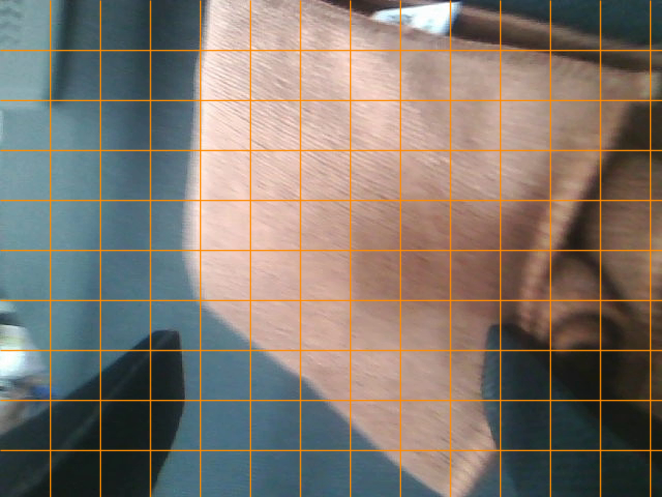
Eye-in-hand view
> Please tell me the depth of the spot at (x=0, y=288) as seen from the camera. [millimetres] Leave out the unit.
450
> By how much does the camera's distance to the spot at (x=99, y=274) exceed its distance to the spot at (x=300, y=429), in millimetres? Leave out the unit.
108
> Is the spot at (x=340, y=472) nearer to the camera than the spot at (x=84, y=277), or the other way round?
spot at (x=340, y=472)
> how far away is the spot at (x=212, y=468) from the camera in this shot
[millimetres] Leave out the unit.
277
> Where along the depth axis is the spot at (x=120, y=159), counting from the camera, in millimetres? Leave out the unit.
299
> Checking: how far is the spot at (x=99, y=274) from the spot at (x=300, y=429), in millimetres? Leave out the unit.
164
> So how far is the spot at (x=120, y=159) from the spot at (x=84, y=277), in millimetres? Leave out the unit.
84
